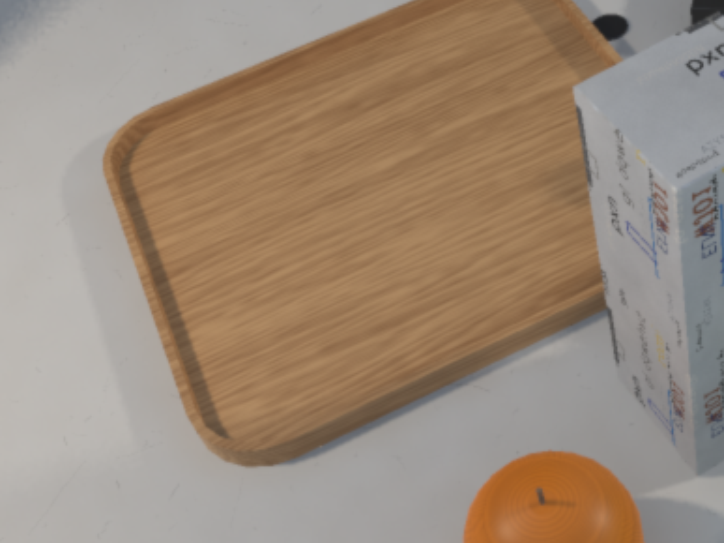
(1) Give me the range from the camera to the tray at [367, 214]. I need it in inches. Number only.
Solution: 28.2
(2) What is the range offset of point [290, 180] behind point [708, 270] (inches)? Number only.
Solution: 11.6
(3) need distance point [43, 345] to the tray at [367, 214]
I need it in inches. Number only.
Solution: 7.5
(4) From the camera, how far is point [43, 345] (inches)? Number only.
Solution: 28.2
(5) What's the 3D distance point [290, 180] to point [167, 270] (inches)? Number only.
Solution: 3.5
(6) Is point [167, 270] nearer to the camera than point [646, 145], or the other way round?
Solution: point [646, 145]
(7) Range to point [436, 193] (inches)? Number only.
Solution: 28.1
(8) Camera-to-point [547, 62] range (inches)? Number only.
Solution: 30.0
